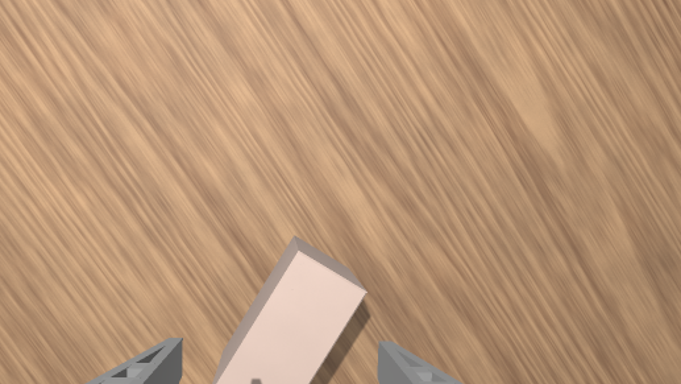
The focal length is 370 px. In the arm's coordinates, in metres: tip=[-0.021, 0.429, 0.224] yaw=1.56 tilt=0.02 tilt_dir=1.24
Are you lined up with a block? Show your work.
Block: at (286, 335)
Spot straight below the gripper: (279, 254)
Gap right in the picture ≈ 0.004 m
Gap up in the picture ≈ -0.034 m
Picture right, in the arm's axes = (cos(yaw), sin(yaw)) = (cos(1.56), sin(1.56)) = (0.011, 1.000)
Picture up, in the arm's axes = (-sin(yaw), cos(yaw)) = (-1.000, 0.011)
Move = gap right · picture right + gap up · picture up = 0.004 · (0.011, 1.000) + (-0.034) · (-1.000, 0.011) = (0.034, 0.004) m
Goal = tip + move = (-0.021, 0.429) + (0.034, 0.004) = (0.013, 0.433) m
Length of the move = √(0.034² + 0.004²) = 0.034 m
Lined up (within 0.02 m)? 0.034 ≥ 0.02, so no
